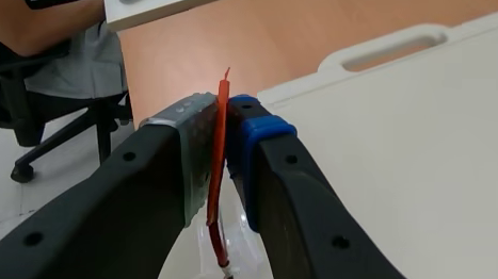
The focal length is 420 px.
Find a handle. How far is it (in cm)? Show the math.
Pixel: (429, 34)
Endpoints: (319, 71), (448, 28)
Span in the image = sqrt((448 - 319)^2 + (71 - 28)^2) = 136 px
Physical span ≈ 13.1 cm
Distance = focal length * physical span / span in the image = 420 * 13.1 / 136 = 40.5 cm
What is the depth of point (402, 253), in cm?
26.9
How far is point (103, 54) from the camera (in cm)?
101.8
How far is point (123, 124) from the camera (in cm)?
158.3
